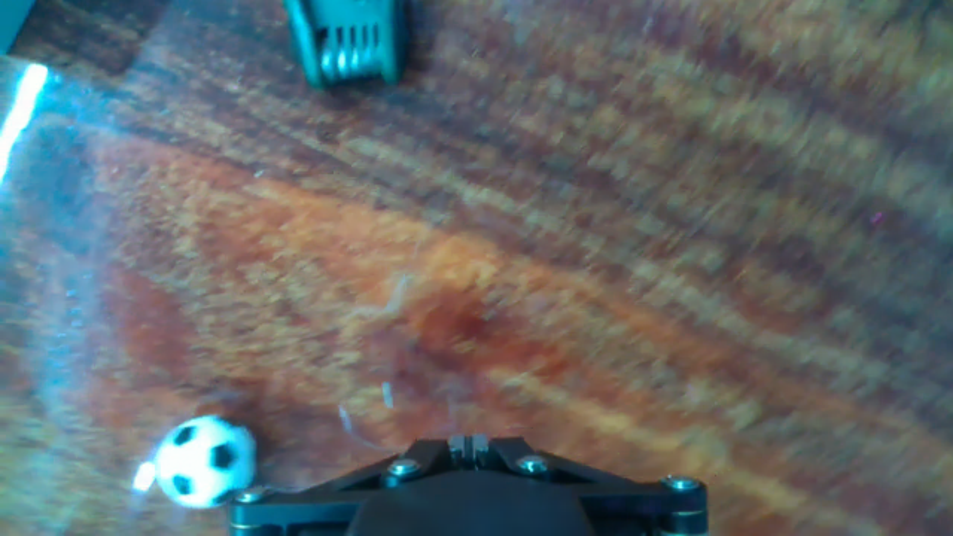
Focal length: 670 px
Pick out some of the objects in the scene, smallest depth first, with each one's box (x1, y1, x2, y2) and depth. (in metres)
teal plastic clip: [284, 0, 408, 89]; 0.255 m
small soccer ball: [155, 415, 256, 509]; 0.255 m

